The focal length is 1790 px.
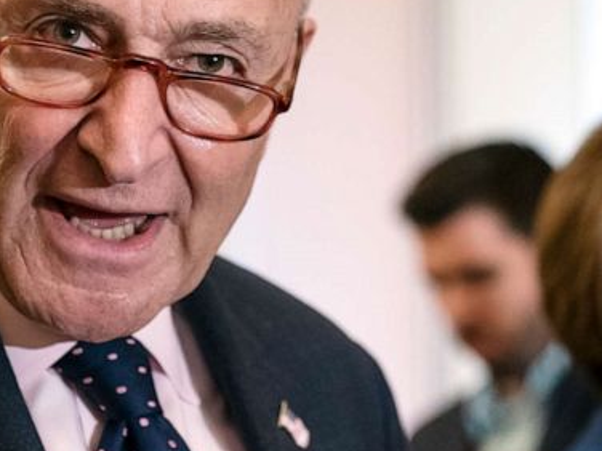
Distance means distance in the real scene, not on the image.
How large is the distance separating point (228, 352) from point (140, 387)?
0.49 feet

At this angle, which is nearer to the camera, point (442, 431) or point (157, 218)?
point (157, 218)

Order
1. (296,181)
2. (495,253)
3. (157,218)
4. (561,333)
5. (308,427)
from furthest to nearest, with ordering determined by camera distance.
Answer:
(296,181) → (495,253) → (561,333) → (308,427) → (157,218)

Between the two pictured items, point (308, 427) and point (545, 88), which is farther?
point (545, 88)

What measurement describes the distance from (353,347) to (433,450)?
1.68 m

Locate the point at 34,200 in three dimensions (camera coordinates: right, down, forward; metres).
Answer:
(-0.20, -0.02, 1.37)

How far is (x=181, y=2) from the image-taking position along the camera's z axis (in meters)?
1.34

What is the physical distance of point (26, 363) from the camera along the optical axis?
147cm

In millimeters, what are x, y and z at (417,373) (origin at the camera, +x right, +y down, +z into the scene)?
(313, 403, 4939)

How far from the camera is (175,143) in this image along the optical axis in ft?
4.48

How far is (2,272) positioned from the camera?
4.53 ft

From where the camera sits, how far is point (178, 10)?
1.34 metres

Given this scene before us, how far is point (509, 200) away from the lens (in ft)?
11.6

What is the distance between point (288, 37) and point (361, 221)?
3339 millimetres

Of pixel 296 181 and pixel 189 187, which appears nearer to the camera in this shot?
pixel 189 187

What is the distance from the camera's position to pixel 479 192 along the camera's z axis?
3528 millimetres

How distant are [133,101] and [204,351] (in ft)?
1.28

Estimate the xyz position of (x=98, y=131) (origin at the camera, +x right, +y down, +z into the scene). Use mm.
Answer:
(-151, -70, 1331)

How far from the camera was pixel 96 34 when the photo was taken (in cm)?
135

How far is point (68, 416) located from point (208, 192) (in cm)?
24

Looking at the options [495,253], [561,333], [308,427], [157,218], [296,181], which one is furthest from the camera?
[296,181]

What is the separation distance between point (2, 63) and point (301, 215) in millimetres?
3313

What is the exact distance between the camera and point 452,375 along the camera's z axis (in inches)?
197
